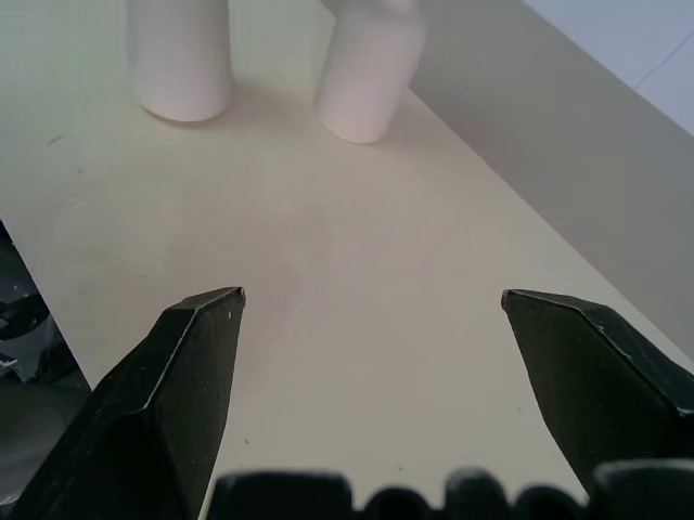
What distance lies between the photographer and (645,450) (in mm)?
61

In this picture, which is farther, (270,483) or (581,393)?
(581,393)

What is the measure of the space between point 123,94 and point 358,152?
0.675 feet

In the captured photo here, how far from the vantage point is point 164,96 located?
333 millimetres

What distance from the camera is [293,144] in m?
0.38

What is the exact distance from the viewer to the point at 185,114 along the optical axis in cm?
34.7

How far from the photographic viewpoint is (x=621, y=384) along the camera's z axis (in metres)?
0.07

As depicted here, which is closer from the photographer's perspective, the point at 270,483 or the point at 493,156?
the point at 270,483

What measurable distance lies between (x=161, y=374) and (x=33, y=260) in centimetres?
25.4

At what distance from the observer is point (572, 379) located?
0.08 meters

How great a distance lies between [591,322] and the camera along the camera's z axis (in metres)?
0.07

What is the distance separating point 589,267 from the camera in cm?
43.8

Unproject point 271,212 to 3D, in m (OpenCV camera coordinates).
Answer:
(-0.054, -0.036, 0.332)

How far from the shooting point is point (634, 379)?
0.06m

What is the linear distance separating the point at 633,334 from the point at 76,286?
0.28 metres

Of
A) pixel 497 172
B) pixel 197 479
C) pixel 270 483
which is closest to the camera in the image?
pixel 270 483

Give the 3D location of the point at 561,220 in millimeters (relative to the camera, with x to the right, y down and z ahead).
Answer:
(239, -43, 463)

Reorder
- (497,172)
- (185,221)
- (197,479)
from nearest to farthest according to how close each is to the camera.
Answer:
1. (197,479)
2. (185,221)
3. (497,172)

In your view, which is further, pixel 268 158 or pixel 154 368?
pixel 268 158

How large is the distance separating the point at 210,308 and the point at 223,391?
19 mm

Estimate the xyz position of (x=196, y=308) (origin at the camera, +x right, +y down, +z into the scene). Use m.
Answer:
(-0.027, 0.009, 0.078)

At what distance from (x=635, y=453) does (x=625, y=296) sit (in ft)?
1.44
